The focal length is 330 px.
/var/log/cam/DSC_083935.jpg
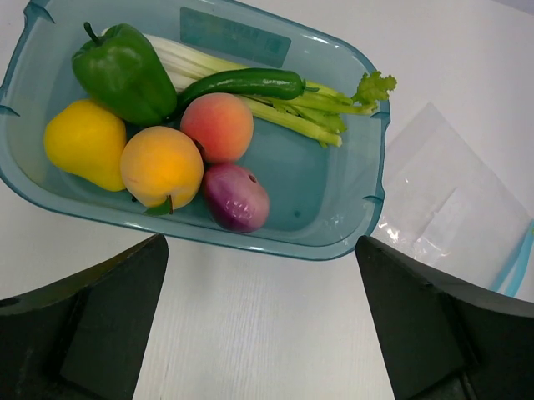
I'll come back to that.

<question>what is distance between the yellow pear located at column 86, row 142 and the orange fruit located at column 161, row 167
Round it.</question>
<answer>Around 0.07 meters</answer>
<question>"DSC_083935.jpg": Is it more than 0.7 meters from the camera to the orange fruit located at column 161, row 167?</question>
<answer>No</answer>
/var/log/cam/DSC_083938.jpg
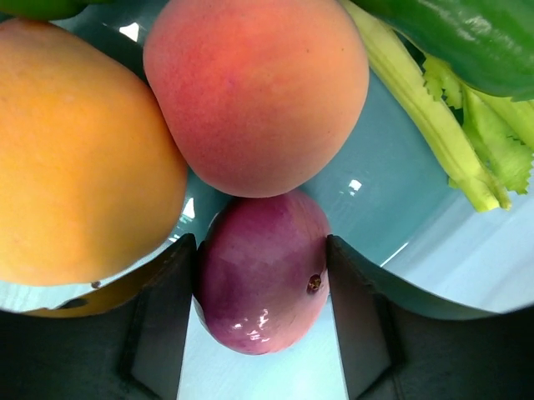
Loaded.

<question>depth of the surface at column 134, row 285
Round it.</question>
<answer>Around 0.09 meters</answer>
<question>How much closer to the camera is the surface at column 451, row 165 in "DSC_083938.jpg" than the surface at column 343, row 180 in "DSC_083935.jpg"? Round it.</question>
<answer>0.24 meters</answer>
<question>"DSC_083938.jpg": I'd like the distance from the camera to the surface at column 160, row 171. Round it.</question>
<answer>Around 0.10 meters</answer>
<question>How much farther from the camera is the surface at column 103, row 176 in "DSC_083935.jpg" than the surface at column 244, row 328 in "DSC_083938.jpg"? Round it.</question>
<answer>0.19 meters</answer>
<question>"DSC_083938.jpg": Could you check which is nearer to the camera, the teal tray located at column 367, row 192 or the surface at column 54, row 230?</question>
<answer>The surface at column 54, row 230</answer>
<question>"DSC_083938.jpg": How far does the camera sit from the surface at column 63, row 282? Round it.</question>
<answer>Around 0.10 meters</answer>
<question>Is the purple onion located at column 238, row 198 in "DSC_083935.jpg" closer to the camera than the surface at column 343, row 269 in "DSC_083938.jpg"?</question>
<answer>No</answer>
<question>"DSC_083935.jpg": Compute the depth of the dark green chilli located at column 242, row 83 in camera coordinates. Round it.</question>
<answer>Around 0.35 meters</answer>
